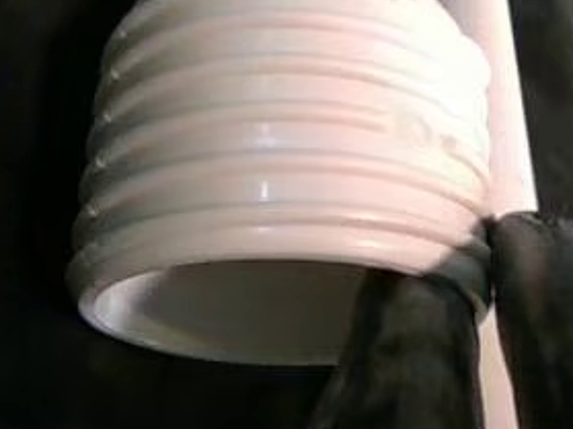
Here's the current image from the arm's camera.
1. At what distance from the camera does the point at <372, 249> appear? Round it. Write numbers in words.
three inches
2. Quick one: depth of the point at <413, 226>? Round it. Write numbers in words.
three inches
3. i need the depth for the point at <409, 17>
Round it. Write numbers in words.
four inches
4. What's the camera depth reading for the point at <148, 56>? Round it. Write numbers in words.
three inches
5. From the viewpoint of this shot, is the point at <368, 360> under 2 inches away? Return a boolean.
false
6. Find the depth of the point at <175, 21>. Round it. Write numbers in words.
four inches
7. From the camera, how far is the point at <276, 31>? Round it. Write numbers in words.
three inches
